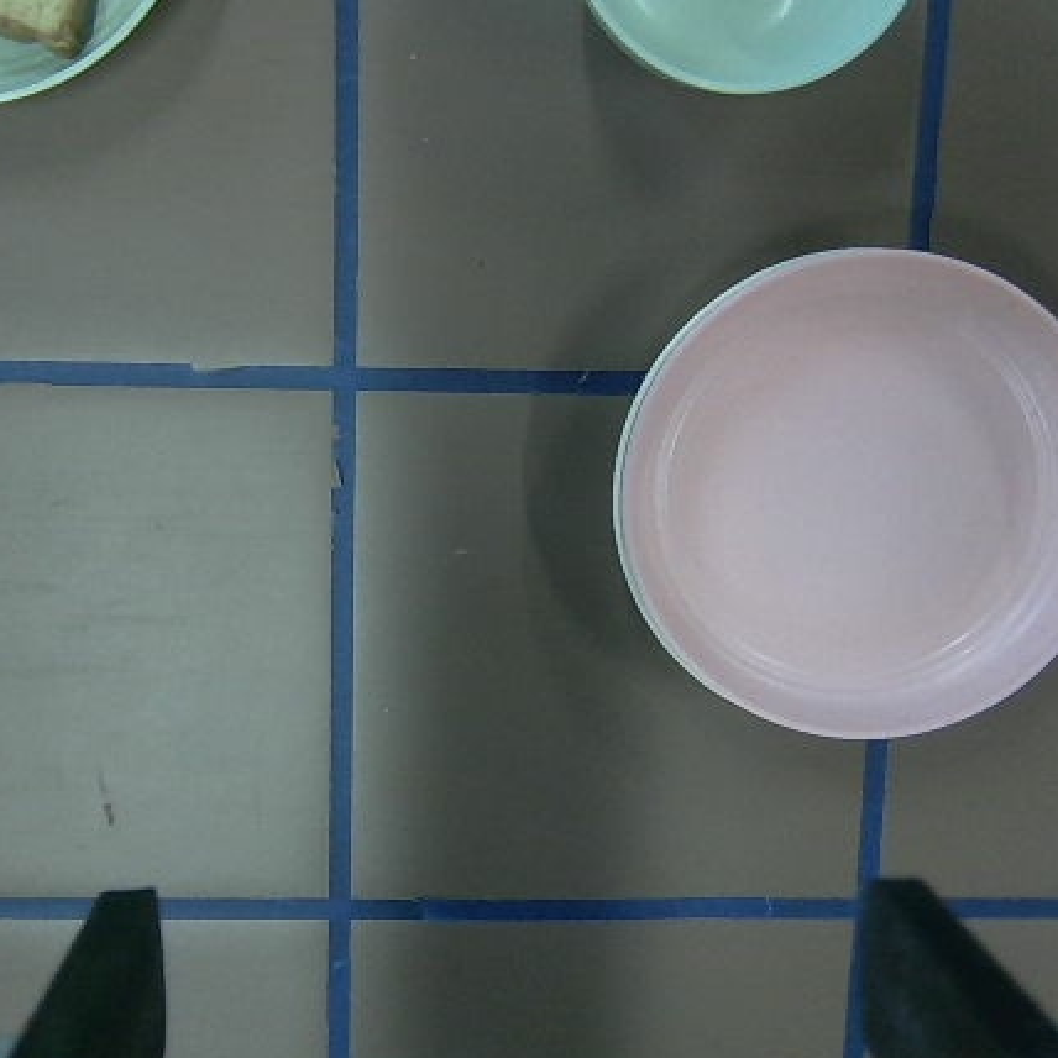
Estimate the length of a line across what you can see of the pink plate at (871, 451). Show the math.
Physical size ≈ 20.1 cm
Opposite edges: (868, 250), (868, 735)
Size in the image = 735 - 250 = 485 px
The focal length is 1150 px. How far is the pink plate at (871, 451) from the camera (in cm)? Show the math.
Depth = focal length × physical size / size in the image = 1150 × 20.1 / 485 = 47.7 cm
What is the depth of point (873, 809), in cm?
51.8
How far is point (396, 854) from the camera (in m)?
0.52
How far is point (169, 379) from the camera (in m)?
0.48
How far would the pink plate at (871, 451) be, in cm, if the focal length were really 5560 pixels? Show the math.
Depth = focal length × physical size / size in the image = 5560 × 20.1 / 485 = 230.4 cm
